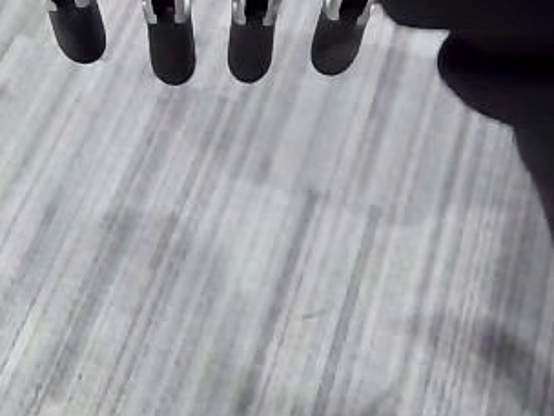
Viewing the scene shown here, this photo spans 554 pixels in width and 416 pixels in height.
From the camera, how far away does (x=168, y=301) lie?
594 millimetres

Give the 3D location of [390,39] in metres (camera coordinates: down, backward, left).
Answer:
(-0.212, -0.676, -0.143)

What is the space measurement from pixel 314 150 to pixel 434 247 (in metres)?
0.17

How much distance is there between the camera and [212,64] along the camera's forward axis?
673mm

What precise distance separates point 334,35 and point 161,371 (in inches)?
19.17

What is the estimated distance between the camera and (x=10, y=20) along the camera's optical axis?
0.70 meters

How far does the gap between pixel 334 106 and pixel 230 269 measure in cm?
22.6

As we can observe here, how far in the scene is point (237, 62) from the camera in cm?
18.9

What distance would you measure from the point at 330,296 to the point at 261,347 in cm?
8.8

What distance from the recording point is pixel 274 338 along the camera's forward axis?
22.83 inches

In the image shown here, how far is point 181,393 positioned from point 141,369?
4.7cm

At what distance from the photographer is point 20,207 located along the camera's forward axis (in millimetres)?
626

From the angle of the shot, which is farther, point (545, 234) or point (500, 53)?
point (545, 234)

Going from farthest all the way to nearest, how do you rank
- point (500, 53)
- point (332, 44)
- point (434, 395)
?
point (434, 395) → point (332, 44) → point (500, 53)

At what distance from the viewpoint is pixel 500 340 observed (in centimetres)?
57.0

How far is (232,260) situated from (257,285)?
39 millimetres

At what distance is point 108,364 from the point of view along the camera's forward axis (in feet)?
1.90

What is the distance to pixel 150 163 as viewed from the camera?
0.64 metres

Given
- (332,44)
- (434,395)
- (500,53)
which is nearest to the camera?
(500,53)

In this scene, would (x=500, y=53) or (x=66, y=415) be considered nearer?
(x=500, y=53)

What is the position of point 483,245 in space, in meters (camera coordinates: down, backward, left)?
(0.039, -0.598, -0.220)

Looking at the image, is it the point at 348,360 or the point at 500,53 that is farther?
the point at 348,360

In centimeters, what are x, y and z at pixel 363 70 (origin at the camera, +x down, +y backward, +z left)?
(-16.9, -66.3, -10.6)
